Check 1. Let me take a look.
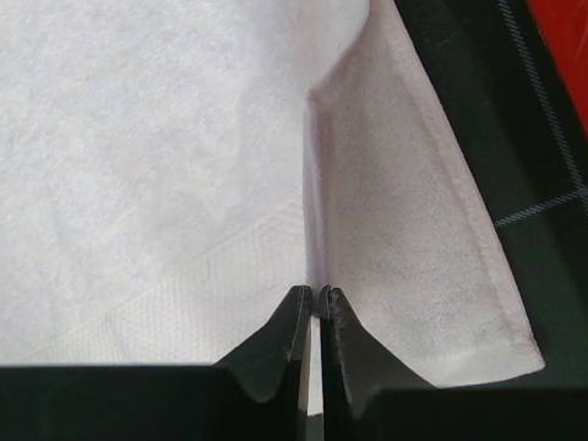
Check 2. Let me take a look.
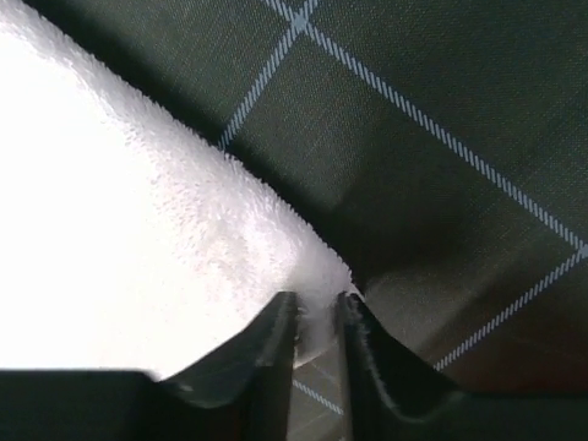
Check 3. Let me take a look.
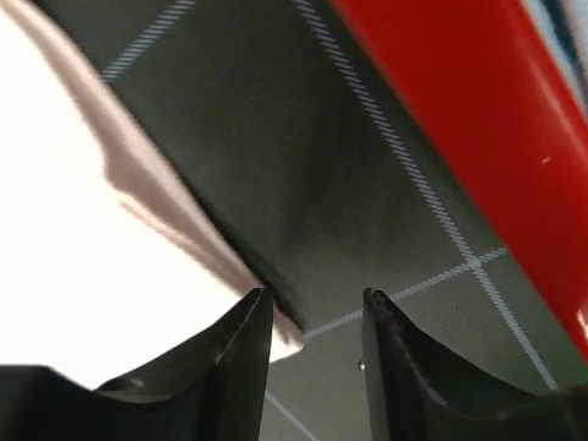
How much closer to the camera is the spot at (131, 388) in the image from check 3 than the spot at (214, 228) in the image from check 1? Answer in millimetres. 186 mm
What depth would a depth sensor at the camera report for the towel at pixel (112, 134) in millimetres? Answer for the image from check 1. 264 mm
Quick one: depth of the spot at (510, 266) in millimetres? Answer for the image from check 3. 147 mm
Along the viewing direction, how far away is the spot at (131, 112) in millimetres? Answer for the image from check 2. 138 mm
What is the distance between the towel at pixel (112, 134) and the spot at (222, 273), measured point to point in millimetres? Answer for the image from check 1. 94 mm
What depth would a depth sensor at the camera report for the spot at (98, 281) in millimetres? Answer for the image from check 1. 292 mm
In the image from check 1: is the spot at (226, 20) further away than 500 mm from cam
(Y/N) N
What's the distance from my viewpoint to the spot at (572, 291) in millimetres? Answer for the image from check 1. 191 mm
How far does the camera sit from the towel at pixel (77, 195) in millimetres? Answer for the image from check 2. 151 mm
